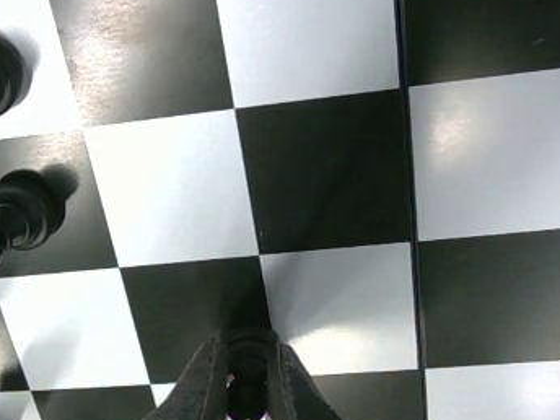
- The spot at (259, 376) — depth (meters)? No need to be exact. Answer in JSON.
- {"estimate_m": 0.14}
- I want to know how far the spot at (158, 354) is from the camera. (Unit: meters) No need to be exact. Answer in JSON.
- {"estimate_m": 0.16}
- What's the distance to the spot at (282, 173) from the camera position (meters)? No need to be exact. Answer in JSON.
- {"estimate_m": 0.14}
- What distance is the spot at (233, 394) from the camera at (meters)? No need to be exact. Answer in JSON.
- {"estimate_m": 0.14}
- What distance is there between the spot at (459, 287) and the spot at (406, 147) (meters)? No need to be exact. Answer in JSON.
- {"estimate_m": 0.03}
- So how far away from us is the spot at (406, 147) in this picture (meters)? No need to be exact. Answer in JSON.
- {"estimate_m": 0.14}
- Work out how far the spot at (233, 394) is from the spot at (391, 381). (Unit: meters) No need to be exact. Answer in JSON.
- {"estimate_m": 0.04}
